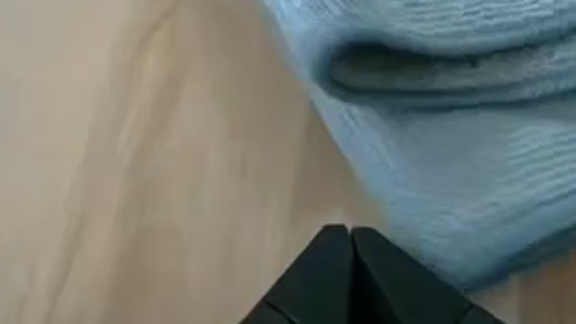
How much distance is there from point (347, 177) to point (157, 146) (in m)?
0.039

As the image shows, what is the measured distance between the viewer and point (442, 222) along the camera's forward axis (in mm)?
108

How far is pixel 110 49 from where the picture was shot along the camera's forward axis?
0.431ft

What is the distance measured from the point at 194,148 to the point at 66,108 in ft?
0.094

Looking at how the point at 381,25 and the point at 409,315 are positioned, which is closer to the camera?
the point at 409,315

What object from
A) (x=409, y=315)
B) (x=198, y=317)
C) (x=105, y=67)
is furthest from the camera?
(x=105, y=67)

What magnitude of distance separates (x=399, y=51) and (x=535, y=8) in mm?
30

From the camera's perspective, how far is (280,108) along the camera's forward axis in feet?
0.412

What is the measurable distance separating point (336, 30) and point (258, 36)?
22 millimetres

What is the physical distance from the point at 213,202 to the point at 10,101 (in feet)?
0.159

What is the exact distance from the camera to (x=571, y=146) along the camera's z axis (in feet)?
0.376

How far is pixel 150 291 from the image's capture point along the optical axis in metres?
0.111

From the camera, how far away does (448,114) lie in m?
0.119

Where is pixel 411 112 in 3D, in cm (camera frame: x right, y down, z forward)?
(2.4, -1.0, 11.9)

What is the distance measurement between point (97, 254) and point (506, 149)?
8.0 cm

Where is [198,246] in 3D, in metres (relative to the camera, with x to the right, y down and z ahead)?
(-0.017, 0.016, 0.114)

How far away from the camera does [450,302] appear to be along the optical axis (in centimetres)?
7.4

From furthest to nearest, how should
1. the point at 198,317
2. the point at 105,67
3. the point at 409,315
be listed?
the point at 105,67 > the point at 198,317 > the point at 409,315

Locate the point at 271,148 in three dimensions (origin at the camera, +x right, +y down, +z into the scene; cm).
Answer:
(-0.3, -0.3, 12.2)

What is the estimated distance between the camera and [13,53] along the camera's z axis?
0.429ft

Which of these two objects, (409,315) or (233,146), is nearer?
(409,315)

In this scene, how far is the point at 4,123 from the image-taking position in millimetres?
124
